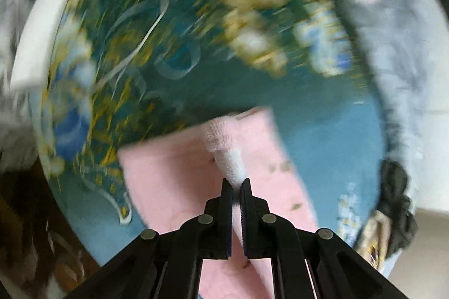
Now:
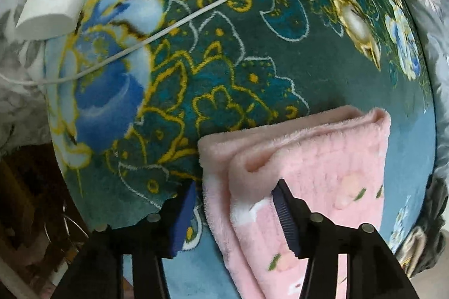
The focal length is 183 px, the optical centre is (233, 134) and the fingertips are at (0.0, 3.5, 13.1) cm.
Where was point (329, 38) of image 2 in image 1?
[213, 65]
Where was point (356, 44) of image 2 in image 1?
[246, 62]
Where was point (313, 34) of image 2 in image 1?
[198, 65]
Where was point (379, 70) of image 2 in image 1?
[279, 77]
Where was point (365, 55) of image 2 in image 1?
[257, 69]
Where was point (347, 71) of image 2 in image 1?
[236, 86]
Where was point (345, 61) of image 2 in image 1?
[233, 79]
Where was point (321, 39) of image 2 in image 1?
[206, 68]
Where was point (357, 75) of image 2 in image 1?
[249, 87]
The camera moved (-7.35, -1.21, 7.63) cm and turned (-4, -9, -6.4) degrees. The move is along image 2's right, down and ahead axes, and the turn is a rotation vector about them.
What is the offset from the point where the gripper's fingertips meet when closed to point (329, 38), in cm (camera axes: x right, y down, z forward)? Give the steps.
In image 1: (213, 65)
Lens distortion: too large to triangulate
Estimated depth ≈ 15.2 cm
Right of the camera ≈ 10.0 cm
Down from the camera ≈ -10.1 cm
Offset = (right, down, depth) − fingertips = (10.0, -10.1, 15.2) − (0.0, 3.5, 13.1) = (10.0, -13.6, 2.1) cm
Would closing now pinch that exact spot? no
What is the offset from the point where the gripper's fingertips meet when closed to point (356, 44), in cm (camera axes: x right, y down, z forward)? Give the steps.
In image 1: (246, 62)
Lens distortion: too large to triangulate
Estimated depth ≈ 16.6 cm
Right of the camera ≈ 15.1 cm
Down from the camera ≈ -11.1 cm
Offset = (right, down, depth) − fingertips = (15.1, -11.1, 16.6) − (0.0, 3.5, 13.1) = (15.1, -14.6, 3.5) cm
Would closing now pinch that exact spot? no
